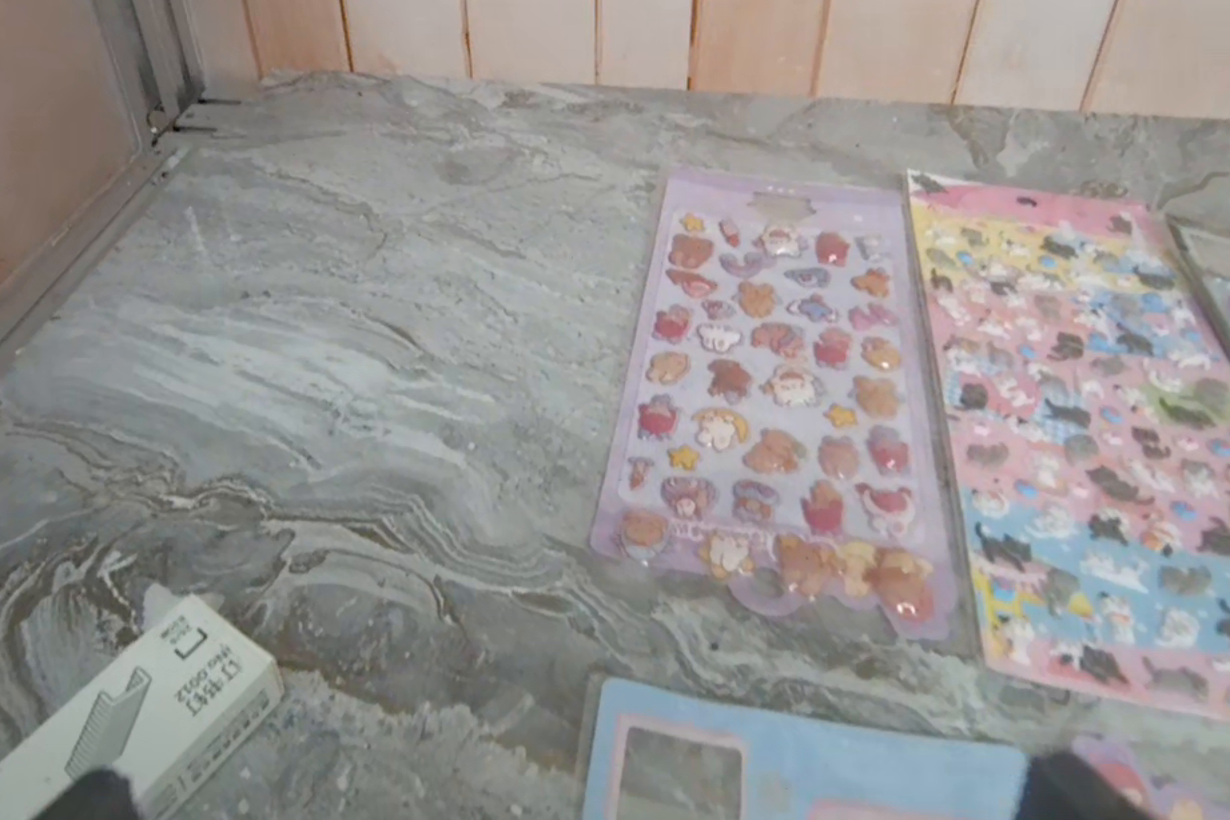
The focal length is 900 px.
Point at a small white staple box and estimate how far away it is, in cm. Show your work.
Location: (180, 697)
Edges: (81, 690), (182, 800)
Span in pixels = √((182 - 81)² + (800 - 690)²) = 149 px
Real span ≈ 3.3 cm
Depth = focal length × real span / span in pixels = 900 × 3.3 / 149 = 19.9 cm
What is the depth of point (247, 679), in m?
0.200
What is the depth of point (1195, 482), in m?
0.255
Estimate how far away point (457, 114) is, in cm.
43.4
